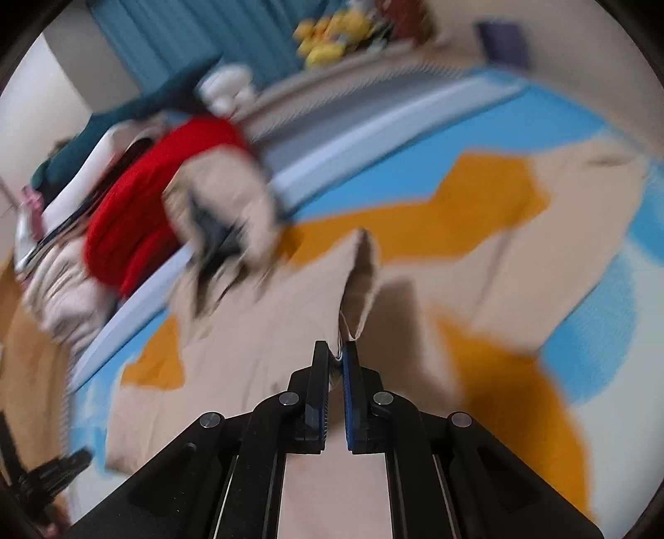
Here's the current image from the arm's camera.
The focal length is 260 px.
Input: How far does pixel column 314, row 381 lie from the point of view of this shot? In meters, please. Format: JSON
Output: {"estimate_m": 0.089}
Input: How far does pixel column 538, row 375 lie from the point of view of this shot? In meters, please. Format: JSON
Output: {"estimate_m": 0.150}
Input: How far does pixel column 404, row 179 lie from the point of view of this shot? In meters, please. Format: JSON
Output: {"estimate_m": 0.374}
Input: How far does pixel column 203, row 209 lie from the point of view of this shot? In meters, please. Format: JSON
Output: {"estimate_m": 0.428}
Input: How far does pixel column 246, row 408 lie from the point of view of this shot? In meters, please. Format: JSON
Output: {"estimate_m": 0.238}
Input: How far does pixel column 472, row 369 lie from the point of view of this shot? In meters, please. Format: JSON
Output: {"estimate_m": 0.183}
